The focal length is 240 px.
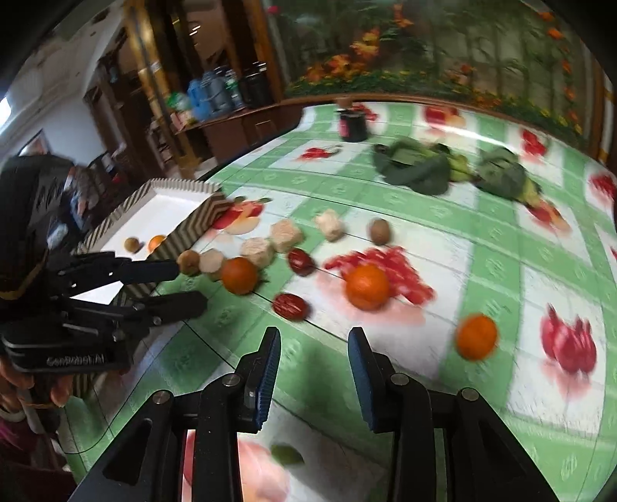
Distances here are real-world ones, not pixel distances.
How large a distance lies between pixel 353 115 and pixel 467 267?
350 mm

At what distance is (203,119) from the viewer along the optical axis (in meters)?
1.318

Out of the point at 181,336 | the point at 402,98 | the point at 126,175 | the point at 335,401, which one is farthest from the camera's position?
the point at 126,175

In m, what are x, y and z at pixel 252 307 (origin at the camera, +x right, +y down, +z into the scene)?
(-0.048, 0.027, 0.193)

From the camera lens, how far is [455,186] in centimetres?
25.6

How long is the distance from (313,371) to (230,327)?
3.08 inches

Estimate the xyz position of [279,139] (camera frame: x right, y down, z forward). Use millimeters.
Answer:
(-71, -312, 485)

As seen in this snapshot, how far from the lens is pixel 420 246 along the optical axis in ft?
0.655

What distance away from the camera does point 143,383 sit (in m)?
0.155

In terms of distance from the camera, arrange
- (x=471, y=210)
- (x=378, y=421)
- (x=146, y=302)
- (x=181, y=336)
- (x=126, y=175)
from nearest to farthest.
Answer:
(x=378, y=421) < (x=146, y=302) < (x=181, y=336) < (x=471, y=210) < (x=126, y=175)

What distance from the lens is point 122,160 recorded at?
8.178 feet

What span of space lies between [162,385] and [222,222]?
0.685ft

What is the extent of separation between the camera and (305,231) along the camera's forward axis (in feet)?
0.799

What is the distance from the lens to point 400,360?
0.465 ft

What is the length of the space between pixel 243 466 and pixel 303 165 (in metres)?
0.384

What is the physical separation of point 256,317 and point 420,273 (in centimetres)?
13.9

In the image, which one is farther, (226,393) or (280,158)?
(280,158)

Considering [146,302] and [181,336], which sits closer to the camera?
[146,302]

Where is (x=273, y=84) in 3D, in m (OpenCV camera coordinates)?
(-0.217, -1.117, 1.056)

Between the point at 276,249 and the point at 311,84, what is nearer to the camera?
the point at 276,249

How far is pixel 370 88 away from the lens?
89.6 cm

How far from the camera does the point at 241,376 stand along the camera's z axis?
8.0 cm

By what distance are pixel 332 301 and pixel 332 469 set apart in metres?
0.121
